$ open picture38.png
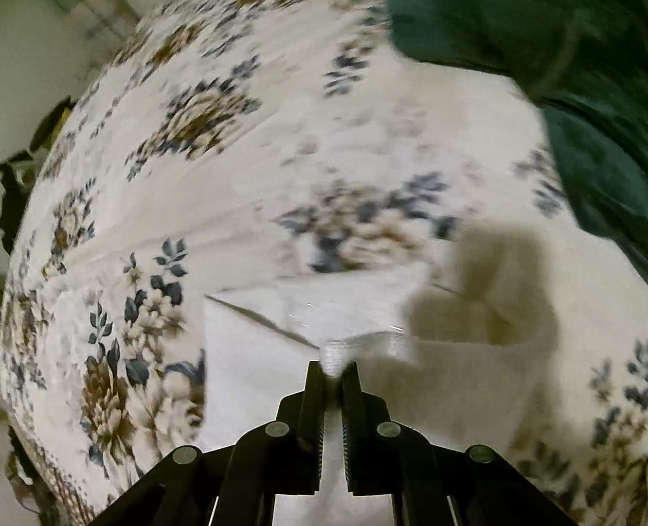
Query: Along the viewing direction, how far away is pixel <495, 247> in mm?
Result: 232mm
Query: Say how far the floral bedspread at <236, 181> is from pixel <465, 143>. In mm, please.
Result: 236mm
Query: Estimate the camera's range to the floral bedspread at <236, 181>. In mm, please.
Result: 300mm
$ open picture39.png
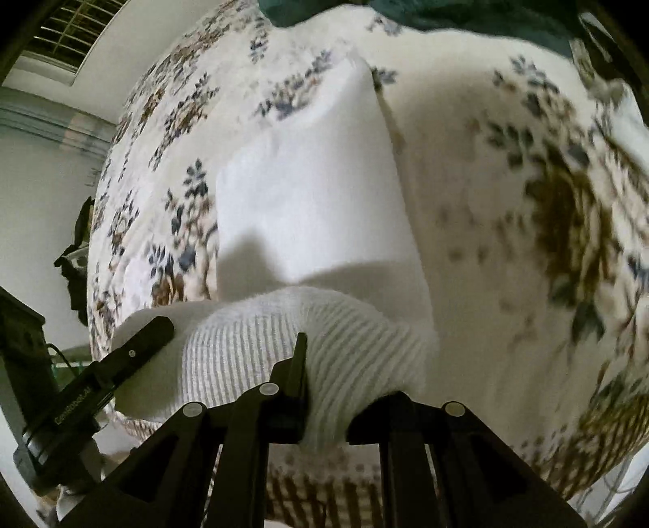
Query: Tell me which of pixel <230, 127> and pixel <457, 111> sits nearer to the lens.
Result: Pixel <457, 111>
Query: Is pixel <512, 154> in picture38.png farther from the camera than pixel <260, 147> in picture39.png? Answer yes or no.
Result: Yes
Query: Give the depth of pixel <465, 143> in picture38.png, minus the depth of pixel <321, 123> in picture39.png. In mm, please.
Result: 79mm
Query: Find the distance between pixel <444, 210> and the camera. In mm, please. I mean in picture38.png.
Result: 249mm
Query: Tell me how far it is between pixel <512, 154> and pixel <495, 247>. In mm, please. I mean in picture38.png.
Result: 105mm
